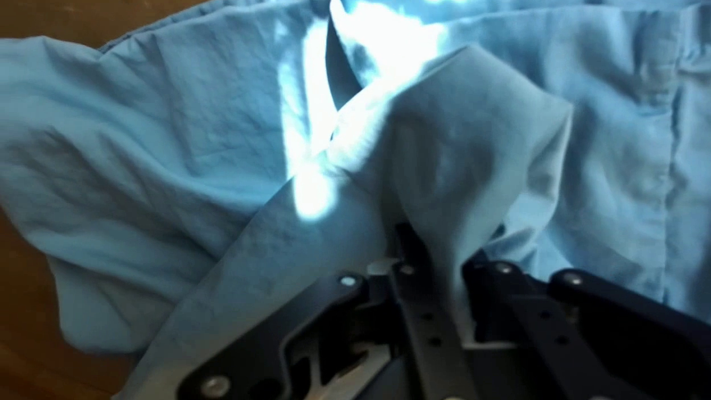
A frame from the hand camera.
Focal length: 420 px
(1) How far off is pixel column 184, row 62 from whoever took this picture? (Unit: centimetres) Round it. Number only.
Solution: 19
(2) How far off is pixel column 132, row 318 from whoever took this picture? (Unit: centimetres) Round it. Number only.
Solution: 25
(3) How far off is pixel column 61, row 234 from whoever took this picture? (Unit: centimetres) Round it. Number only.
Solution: 23
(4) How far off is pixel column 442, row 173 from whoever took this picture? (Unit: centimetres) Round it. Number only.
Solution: 13
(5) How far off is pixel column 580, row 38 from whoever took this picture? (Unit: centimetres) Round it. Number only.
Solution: 14
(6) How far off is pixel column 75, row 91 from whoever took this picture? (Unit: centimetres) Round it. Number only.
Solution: 21
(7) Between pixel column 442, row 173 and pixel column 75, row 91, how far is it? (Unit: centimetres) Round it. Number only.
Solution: 19
